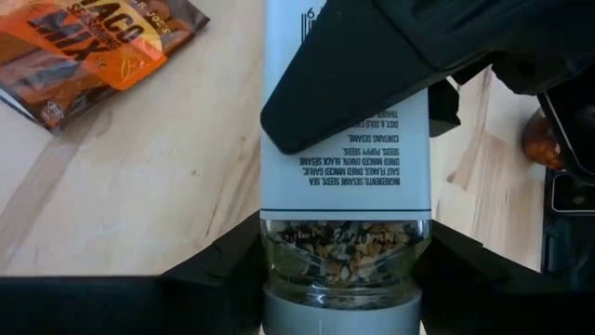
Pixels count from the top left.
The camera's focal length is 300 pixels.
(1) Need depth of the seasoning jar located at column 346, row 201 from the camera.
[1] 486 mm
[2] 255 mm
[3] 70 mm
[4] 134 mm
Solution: [3]
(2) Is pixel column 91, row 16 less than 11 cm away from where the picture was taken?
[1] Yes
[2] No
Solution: [2]
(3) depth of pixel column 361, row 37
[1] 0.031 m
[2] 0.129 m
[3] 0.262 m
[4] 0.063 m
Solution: [4]
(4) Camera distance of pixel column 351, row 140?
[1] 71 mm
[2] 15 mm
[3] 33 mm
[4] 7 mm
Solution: [1]
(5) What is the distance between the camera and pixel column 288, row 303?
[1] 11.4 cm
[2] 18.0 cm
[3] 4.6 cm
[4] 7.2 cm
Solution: [4]
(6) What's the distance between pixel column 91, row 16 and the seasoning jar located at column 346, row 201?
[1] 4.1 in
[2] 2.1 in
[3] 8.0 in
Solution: [3]
